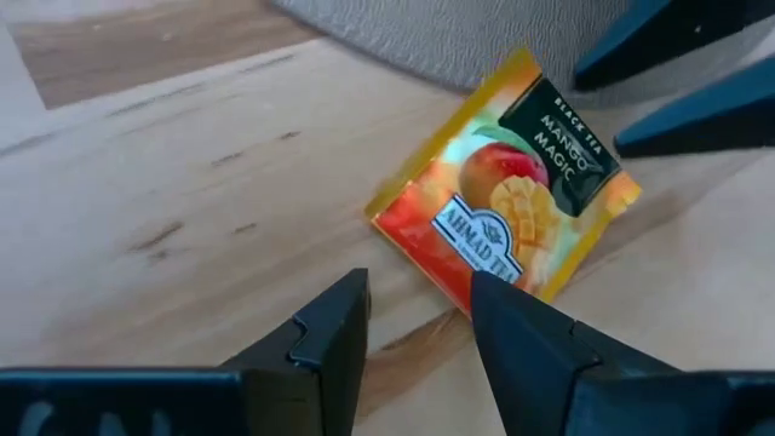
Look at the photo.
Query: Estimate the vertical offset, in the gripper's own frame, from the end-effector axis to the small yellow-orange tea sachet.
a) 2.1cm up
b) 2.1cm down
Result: a
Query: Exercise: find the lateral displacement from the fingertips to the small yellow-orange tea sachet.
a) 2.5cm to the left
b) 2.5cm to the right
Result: b
